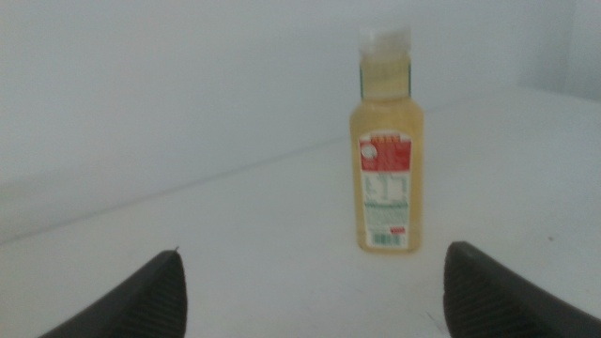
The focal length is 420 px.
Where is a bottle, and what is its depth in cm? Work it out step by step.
Position in the image: (387, 117)
Opposite edges: (351, 140), (422, 140)
Size in pixels = 422 - 351 = 71 px
Actual size ≈ 5.8 cm
Depth = focal length · actual size / size in pixels = 420 · 5.8 / 71 = 34.3 cm
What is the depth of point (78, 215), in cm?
53.3
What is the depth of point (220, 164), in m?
0.59
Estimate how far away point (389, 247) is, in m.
0.39
